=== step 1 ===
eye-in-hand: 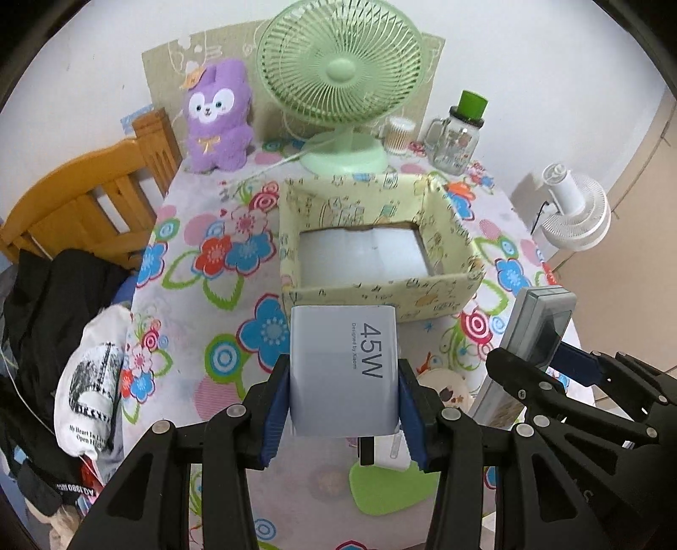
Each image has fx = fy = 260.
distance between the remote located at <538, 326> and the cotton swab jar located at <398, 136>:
49.0 cm
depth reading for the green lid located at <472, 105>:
33.6 cm
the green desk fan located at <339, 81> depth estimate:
23.5 cm
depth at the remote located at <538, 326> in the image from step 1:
10.3 cm
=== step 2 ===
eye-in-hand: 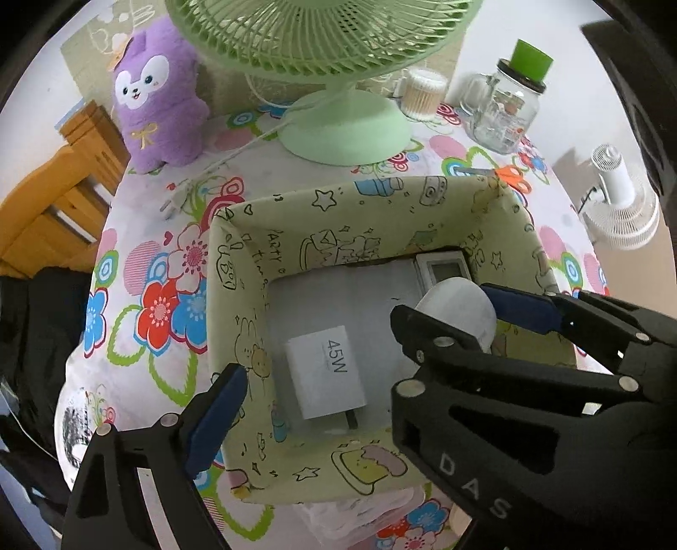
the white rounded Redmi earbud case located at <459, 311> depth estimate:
12.4 cm
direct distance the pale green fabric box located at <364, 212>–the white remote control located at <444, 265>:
9.0 cm
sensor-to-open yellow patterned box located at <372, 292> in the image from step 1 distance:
21.8 cm
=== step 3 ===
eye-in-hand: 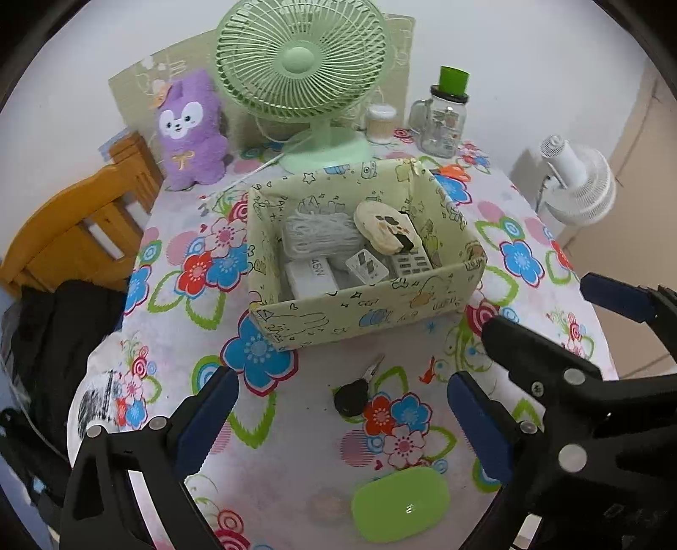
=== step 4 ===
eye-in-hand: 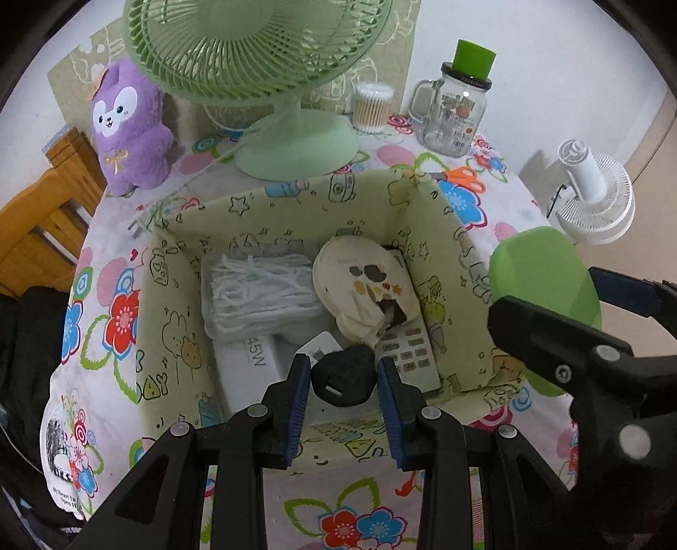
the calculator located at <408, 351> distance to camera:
18.2 cm
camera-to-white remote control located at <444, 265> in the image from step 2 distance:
19.9 cm
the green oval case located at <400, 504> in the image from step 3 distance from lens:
18.0 cm
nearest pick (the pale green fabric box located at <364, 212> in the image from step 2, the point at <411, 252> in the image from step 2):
the pale green fabric box located at <364, 212> in the image from step 2
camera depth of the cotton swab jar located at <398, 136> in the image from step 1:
45.2 cm
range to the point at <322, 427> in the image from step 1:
9.4 cm
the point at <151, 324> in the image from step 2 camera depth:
20.4 cm
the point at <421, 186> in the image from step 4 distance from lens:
16.2 cm
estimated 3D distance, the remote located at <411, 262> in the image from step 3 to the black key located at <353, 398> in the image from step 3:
15.5 cm
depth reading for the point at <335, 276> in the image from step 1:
32.4 cm
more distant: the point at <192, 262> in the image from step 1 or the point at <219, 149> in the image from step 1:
the point at <219, 149> in the image from step 1
